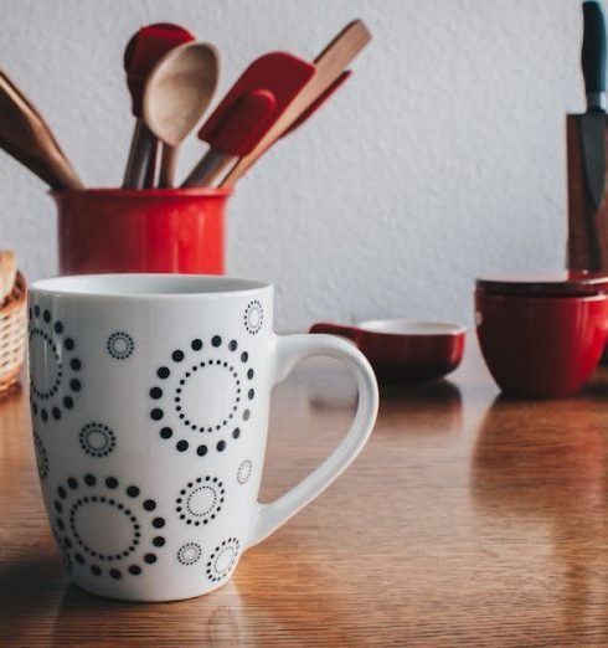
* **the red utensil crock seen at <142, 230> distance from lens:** 41.7 inches
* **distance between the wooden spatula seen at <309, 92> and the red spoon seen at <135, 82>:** 4.9 inches
